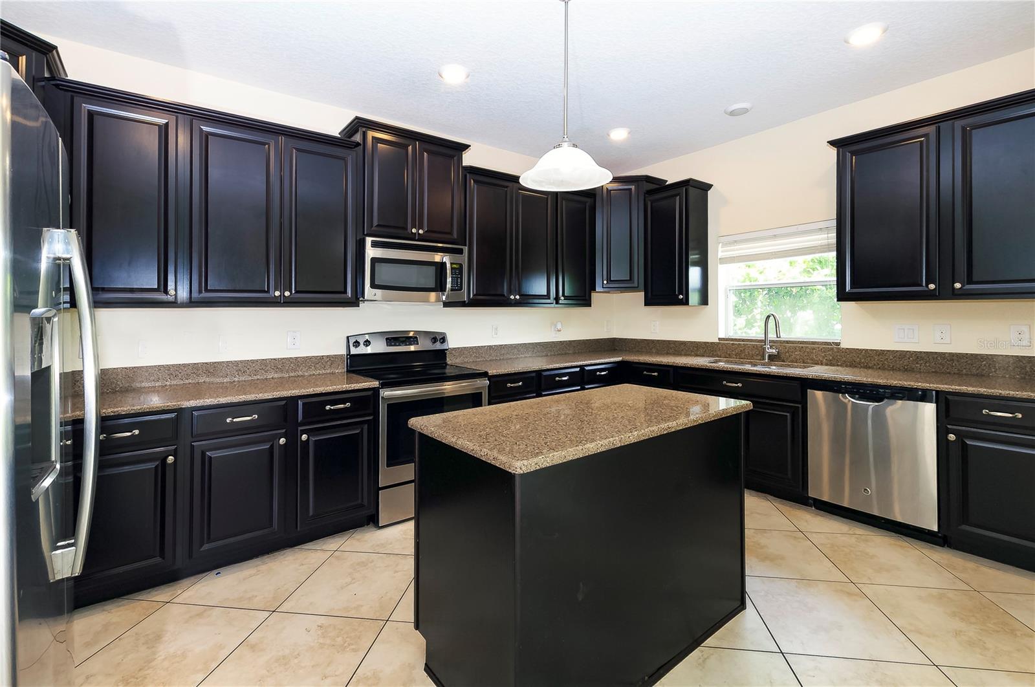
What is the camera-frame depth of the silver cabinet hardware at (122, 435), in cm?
193.6
